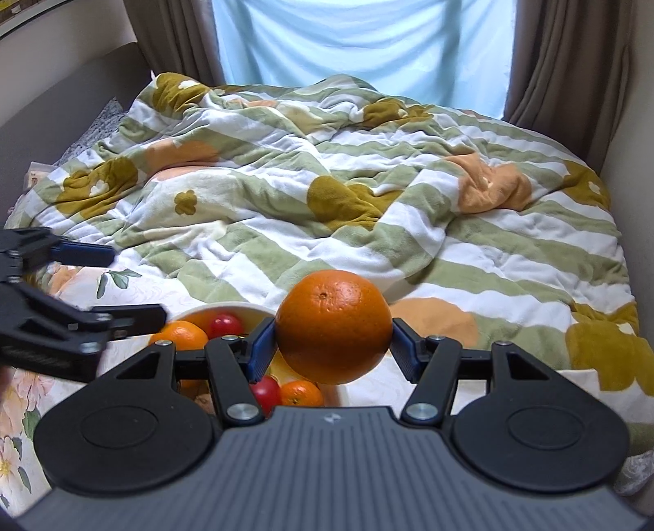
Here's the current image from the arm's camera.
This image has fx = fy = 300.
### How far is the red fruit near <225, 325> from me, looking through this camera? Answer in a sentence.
The distance between the lens and the red fruit near <225, 325> is 23.6 cm.

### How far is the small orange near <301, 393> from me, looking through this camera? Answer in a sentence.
The distance between the lens and the small orange near <301, 393> is 19.5 cm.

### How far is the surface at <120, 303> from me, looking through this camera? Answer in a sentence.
The distance between the lens and the surface at <120, 303> is 29.6 cm.

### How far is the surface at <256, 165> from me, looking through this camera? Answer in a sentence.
The distance between the lens and the surface at <256, 165> is 72.2 cm.

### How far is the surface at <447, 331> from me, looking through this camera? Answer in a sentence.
The distance between the lens and the surface at <447, 331> is 39.0 cm.

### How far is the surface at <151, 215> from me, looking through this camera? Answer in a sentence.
The distance between the lens and the surface at <151, 215> is 63.5 cm.

